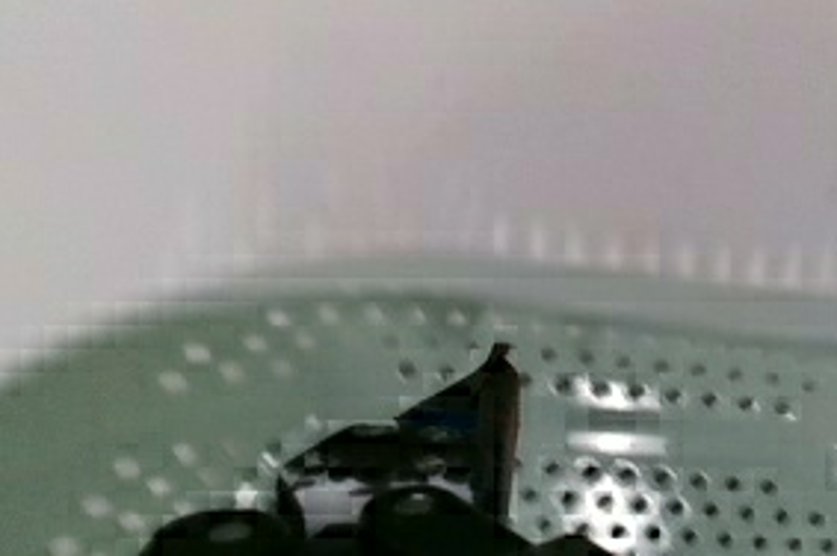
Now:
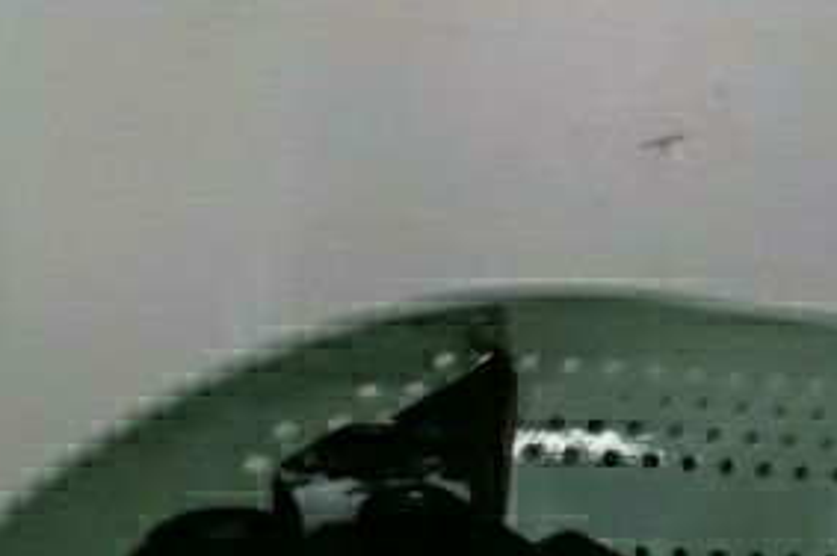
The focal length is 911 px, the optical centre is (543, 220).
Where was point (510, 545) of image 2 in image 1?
on the gripper
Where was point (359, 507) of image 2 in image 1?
on the gripper
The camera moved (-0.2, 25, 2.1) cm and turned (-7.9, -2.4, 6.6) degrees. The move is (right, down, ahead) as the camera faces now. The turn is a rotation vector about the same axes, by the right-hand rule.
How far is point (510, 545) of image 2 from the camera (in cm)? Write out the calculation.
In image 1: it moves with the camera, so can't triangulate
Depth by eye ≈ 9.3 cm
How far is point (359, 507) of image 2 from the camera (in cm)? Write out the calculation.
In image 1: it moves with the camera, so can't triangulate
Depth by eye ≈ 10.6 cm
